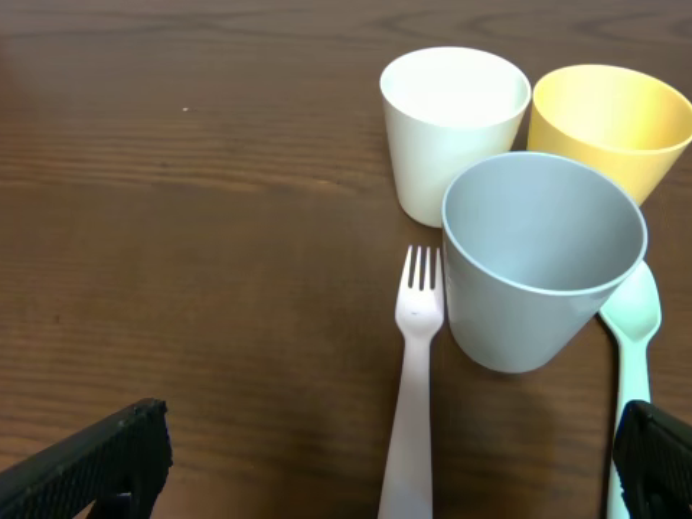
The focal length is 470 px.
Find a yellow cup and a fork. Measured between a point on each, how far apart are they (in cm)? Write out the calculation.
Yellow cup: at (614, 120), depth ≈ 25.7 cm
Fork: at (426, 312), depth ≈ 24.6 cm
Offset in the image plane ≈ 14.9 cm
Depth offset = 25.7 - 24.6 = 1.1 cm
Distance = √(offset in the image plane² + depth offset²) = √(14.9² + 1.1²) = 14.9 cm
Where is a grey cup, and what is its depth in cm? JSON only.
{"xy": [544, 224], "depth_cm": 21.9}
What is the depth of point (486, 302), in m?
0.177
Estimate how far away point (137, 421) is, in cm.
8.6
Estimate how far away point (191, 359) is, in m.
0.235
